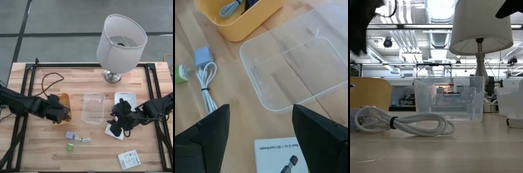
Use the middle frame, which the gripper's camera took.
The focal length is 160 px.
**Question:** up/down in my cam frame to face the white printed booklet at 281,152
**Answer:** down

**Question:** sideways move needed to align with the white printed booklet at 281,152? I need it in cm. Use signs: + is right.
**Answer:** 4.5

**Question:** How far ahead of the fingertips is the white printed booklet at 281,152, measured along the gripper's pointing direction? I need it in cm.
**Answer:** 11.5

